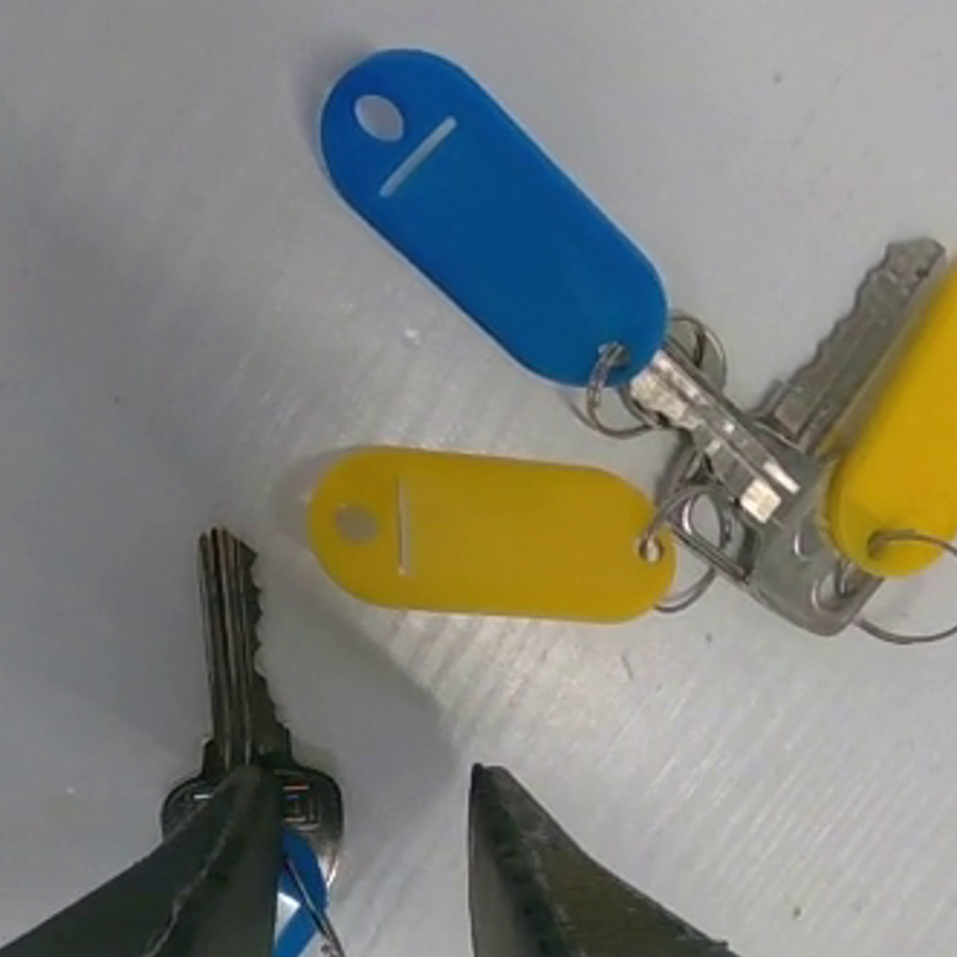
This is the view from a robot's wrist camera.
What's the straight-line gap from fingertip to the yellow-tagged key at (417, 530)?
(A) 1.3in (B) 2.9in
(A) 1.3in

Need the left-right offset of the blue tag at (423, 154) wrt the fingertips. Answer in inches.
Right: 0.2in

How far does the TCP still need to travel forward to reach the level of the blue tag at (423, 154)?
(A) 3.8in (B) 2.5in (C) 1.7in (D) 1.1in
(C) 1.7in

